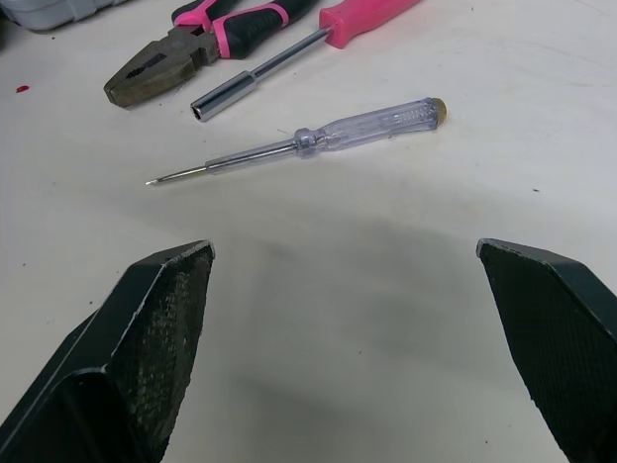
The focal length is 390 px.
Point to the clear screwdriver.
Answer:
(319,139)

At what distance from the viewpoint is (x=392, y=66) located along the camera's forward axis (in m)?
0.189

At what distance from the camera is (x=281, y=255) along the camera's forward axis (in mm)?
135

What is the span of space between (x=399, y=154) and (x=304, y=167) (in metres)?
0.040

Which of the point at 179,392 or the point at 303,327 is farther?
the point at 303,327

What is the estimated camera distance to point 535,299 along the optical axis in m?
0.076

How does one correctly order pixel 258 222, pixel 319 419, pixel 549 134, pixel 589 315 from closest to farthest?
pixel 589 315
pixel 319 419
pixel 258 222
pixel 549 134

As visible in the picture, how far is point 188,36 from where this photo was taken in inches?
7.72

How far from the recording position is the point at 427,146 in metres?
0.161

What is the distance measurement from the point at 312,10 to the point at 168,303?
0.694 feet

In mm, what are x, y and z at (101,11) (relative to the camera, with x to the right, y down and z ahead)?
(-123, -131, 228)

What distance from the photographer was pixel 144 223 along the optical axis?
0.473ft

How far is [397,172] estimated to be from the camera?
0.507 feet

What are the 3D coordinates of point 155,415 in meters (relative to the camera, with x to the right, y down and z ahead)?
(-0.026, 0.031, 0.065)

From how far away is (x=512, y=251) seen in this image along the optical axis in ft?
0.278

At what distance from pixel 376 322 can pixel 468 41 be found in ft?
0.543

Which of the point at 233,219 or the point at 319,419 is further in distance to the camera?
the point at 233,219

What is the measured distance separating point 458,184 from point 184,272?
11.3 cm
